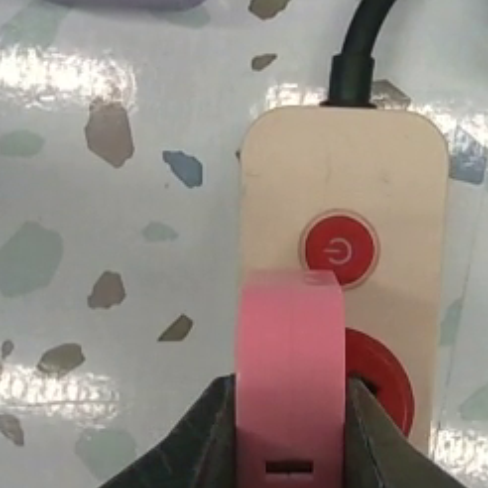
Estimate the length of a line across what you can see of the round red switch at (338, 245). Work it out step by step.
Actual size ≈ 1.7 cm
Edge pixels: (306, 229), (375, 264)
Apparent size = √((375 - 306)² + (264 - 229)²) = 77 px
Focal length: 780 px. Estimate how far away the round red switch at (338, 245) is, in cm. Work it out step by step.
Depth = focal length × actual size / apparent size = 780 × 1.7 / 77 = 17.2 cm
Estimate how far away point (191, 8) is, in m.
0.19
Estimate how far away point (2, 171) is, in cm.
19.9
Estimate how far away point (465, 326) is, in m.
0.20
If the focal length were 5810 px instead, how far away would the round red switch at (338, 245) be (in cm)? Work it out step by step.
Depth = focal length × actual size / apparent size = 5810 × 1.7 / 77 = 128.3 cm
